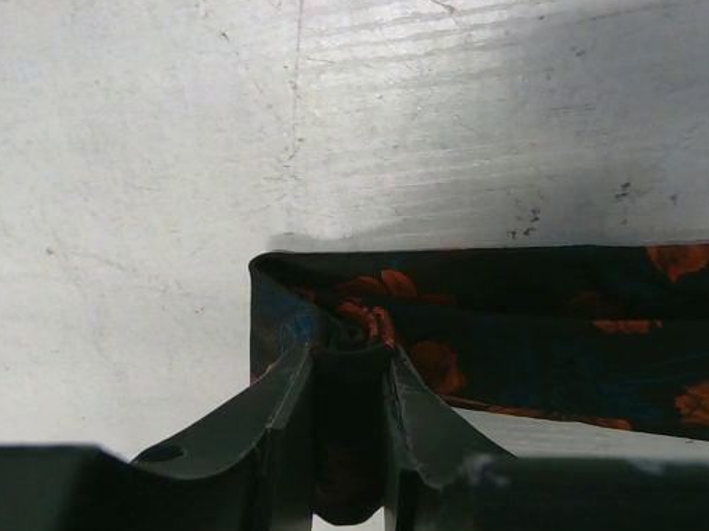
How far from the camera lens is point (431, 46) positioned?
0.145 metres

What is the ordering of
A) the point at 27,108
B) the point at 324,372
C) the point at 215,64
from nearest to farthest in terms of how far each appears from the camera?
1. the point at 324,372
2. the point at 215,64
3. the point at 27,108

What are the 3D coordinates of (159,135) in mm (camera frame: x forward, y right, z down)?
(181, -63, -42)

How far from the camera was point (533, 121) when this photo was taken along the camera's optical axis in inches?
5.63

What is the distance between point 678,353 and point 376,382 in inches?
3.38

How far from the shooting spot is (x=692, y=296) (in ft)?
0.456

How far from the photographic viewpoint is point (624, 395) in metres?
0.147

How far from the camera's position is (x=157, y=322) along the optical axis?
0.209 metres

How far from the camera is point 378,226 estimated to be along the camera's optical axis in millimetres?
167

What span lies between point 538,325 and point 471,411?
0.044 metres

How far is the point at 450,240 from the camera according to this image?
0.161m

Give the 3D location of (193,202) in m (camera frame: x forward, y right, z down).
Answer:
(0.185, -0.054, -0.021)

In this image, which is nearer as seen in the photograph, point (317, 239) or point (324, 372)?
point (324, 372)

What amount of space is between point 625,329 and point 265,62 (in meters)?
0.125

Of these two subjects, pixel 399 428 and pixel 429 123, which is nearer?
pixel 399 428

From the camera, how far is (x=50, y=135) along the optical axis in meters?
0.195

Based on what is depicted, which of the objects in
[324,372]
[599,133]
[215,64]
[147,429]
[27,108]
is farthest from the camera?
[147,429]

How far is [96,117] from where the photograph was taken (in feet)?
0.610

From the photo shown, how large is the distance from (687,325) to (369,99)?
103 mm

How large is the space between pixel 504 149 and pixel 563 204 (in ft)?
0.071

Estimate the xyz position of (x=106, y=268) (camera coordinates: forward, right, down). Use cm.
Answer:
(20.8, -9.3, 0.1)

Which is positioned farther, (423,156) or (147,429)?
(147,429)

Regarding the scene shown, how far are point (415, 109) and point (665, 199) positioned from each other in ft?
0.228
